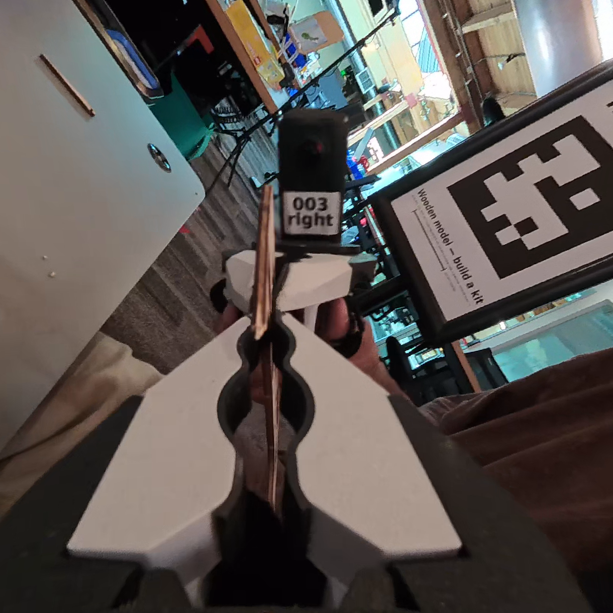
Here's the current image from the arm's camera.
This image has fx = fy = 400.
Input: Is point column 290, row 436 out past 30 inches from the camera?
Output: no
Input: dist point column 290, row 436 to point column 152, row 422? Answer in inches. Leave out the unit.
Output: 21.1
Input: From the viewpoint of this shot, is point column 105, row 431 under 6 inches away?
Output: yes
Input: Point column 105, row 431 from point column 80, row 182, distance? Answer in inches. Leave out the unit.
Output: 11.2
